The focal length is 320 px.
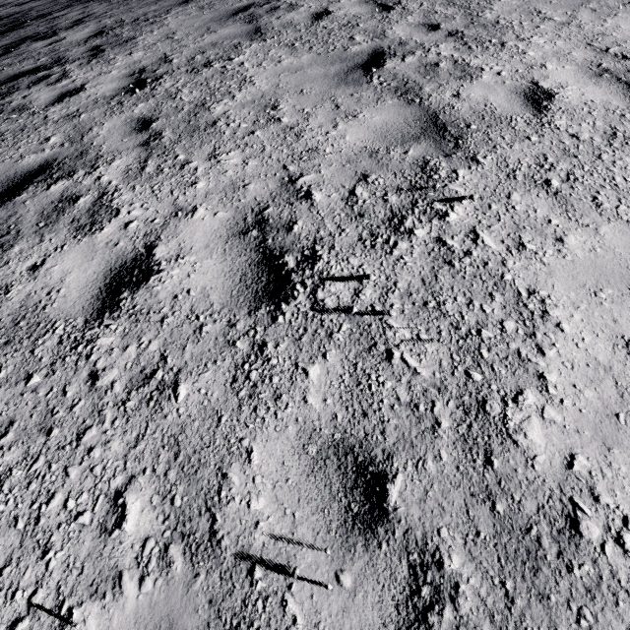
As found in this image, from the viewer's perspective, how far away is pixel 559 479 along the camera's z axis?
137 cm

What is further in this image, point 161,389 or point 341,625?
point 161,389

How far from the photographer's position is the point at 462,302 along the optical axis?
1.90 meters

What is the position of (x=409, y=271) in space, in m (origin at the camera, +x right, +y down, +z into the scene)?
(0.62, -0.29, 2.06)

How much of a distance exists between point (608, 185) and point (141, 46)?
6.99 meters

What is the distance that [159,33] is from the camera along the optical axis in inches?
226

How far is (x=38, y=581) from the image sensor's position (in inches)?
51.3

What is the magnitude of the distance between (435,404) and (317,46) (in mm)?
5057

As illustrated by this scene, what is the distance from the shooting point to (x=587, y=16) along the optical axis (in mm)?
4168

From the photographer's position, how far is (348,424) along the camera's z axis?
1564 millimetres

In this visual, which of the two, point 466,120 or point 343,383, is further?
point 466,120

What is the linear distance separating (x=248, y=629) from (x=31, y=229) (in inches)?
123

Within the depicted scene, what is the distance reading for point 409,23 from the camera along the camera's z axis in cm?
459

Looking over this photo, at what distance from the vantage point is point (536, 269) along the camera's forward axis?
1.99 m

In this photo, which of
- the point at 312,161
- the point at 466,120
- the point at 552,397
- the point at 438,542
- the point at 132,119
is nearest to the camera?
the point at 438,542

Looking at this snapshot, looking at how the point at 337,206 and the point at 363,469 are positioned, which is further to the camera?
the point at 337,206

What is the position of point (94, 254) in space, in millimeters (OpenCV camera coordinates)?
(-1663, -456, 2371)

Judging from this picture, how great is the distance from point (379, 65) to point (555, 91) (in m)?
1.92

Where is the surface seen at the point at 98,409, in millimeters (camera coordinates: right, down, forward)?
(-1165, 512, 1698)

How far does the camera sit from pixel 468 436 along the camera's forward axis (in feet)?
4.90

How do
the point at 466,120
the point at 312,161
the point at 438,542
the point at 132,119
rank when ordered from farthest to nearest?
the point at 132,119
the point at 466,120
the point at 312,161
the point at 438,542

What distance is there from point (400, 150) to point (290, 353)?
2167 millimetres

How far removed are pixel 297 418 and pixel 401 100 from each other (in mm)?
3390
